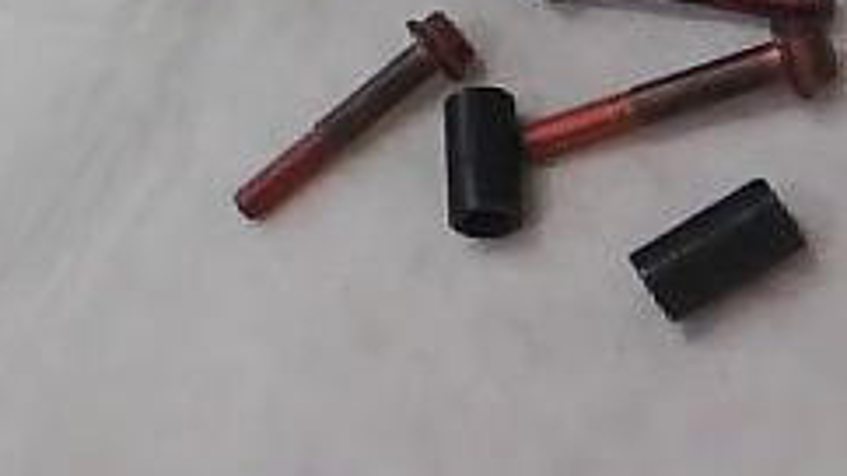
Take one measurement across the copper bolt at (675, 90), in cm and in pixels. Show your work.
Real size ≈ 7.0 cm
Edge pixels: (526, 127), (832, 52)
Size in the image = √((832 − 526)² + (127 − 52)²) = 315 px
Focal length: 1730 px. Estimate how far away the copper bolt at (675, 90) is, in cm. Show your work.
Depth = focal length × real size ÷ size in the image = 1730 × 7.0 ÷ 315 = 38.4 cm
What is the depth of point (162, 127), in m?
0.476
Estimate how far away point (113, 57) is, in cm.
49.7
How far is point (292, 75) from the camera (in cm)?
46.1
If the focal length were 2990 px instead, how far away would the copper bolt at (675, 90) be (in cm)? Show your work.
Depth = focal length × real size ÷ size in the image = 2990 × 7.0 ÷ 315 = 66.4 cm
